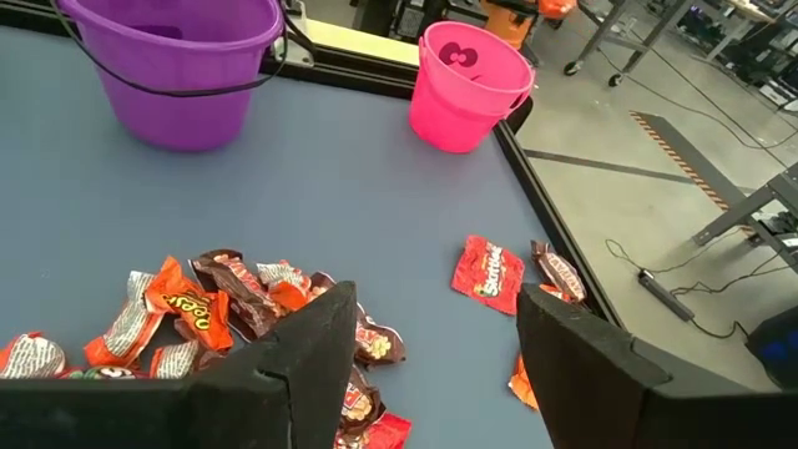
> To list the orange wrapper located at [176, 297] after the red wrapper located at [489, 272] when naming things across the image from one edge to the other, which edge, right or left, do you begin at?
Right
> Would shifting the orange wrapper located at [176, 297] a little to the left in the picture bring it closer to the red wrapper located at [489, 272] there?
No
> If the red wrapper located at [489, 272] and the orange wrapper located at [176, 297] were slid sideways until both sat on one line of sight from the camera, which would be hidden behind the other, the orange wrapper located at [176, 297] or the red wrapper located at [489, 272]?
The red wrapper
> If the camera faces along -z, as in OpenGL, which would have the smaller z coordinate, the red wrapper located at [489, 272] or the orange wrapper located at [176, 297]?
The red wrapper
